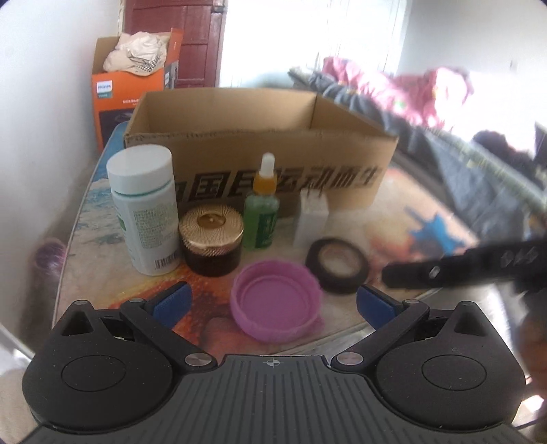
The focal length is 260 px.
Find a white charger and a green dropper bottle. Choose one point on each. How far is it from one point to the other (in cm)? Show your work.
White charger: pixel (311, 219), depth ≈ 24.0 cm
Green dropper bottle: pixel (262, 208), depth ≈ 22.1 cm
Gap across the image ≈ 4.6 cm
Depth gap = 24.0 - 22.1 = 1.9 cm
Distance = sqrt(gap across the image^2 + depth gap^2) = sqrt(4.6^2 + 1.9^2) = 5.0 cm
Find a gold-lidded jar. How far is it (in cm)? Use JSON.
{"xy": [212, 239], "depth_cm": 19.7}
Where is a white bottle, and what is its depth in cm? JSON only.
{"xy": [144, 208], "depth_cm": 16.2}
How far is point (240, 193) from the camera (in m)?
0.247
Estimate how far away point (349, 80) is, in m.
0.917
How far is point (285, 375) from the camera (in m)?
0.056
